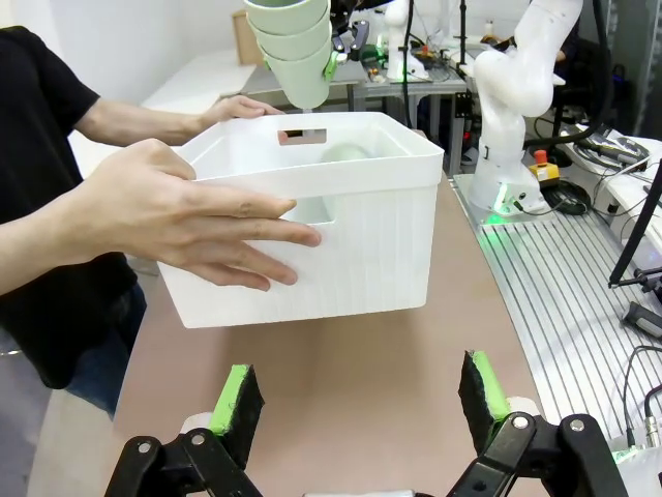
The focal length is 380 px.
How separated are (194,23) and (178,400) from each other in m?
3.529

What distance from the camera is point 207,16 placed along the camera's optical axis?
111.58 inches

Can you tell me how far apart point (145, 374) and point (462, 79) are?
2.126 m

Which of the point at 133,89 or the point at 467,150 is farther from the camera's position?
the point at 467,150

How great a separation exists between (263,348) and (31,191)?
1.381 ft

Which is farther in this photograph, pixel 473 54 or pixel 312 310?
pixel 473 54

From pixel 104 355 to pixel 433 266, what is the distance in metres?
0.626

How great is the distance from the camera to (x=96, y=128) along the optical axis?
1.780 feet

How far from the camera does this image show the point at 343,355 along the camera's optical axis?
0.517 m

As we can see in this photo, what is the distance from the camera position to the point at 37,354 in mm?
480

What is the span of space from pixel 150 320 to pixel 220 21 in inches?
131.51

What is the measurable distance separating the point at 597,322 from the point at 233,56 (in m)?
2.921

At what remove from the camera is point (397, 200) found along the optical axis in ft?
1.022

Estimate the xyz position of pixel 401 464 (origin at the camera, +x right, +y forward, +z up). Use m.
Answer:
(0.082, 0.396, -0.248)

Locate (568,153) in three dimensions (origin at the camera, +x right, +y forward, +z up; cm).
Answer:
(75.9, 101.2, 33.2)

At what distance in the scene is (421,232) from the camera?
1.095 feet

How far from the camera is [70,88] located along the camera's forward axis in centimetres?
48.3

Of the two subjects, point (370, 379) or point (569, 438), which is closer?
point (569, 438)

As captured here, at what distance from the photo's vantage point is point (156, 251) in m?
0.244

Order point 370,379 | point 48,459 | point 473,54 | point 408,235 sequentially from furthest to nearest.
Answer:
point 473,54 > point 48,459 > point 370,379 > point 408,235

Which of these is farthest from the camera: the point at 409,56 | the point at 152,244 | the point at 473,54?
the point at 473,54

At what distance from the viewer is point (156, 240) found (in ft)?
0.781

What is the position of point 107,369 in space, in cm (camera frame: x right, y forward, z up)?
(-43.1, 59.9, -21.4)
